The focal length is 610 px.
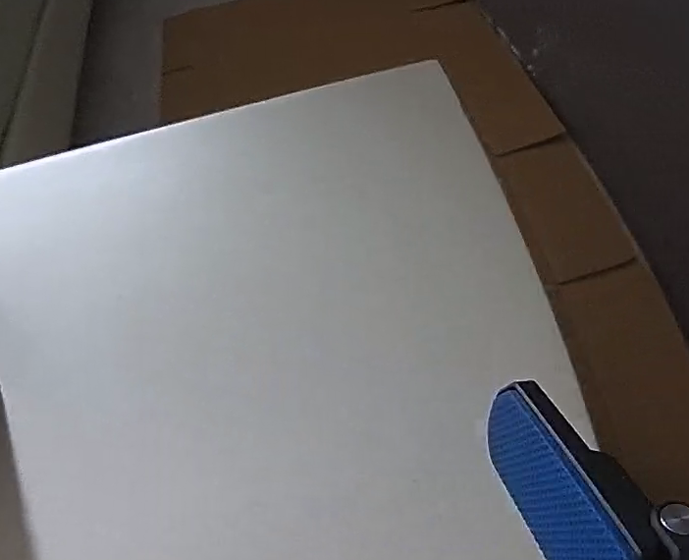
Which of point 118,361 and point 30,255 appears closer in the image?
point 118,361

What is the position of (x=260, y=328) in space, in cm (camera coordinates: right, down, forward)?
(-3.9, 2.3, 28.0)

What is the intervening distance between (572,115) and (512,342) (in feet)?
2.380

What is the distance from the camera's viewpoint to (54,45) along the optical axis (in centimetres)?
89.1

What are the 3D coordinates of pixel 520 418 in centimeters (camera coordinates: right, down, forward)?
(3.1, 2.4, 10.2)

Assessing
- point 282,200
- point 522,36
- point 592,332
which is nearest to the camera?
point 282,200

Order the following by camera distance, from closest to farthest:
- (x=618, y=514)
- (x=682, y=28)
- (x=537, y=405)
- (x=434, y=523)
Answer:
(x=618, y=514)
(x=537, y=405)
(x=434, y=523)
(x=682, y=28)

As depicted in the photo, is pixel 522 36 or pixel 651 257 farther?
pixel 522 36

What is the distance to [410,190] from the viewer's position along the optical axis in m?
0.313

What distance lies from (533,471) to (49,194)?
345 millimetres

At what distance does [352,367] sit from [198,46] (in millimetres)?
1095

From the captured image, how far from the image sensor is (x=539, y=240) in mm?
798

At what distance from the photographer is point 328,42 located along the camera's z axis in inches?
43.92

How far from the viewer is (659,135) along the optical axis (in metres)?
0.647

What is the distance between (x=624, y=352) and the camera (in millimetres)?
690

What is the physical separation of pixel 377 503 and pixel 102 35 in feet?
4.452

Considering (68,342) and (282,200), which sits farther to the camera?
(282,200)

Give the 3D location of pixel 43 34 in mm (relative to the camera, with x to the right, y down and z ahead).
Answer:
(-485, -400, 846)

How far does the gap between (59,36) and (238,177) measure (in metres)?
0.822

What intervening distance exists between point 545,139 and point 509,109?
84mm

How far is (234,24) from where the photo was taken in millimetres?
1203

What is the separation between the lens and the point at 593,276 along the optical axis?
756 mm

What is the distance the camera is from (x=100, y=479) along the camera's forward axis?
9.60 inches
